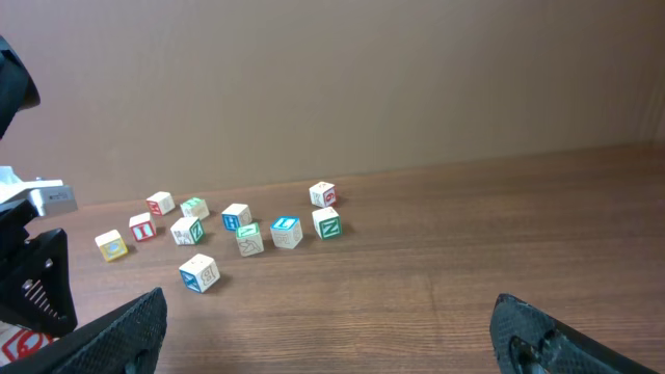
is the camera less than 70 centimetres away from pixel x=334, y=293

Yes

Is pixel x=523, y=205 at a shallower depth than pixel x=647, y=292?

No

Would you say pixel x=223, y=154 sits under 30 centimetres away from the camera?

No

Find the depth of pixel x=154, y=187. Tell me briefly.

Close to 67.3 centimetres.

What's the camera's distance to pixel x=535, y=21? Tell me briefly.

50.3 centimetres or so.

Find the depth of pixel x=349, y=342. Tell me briefly.

Pixel x=349, y=342 sits about 30.2 centimetres away.

How far is pixel x=223, y=154 from pixel x=349, y=342? Tell me briefly.

Roughly 44.2 centimetres in a straight line.

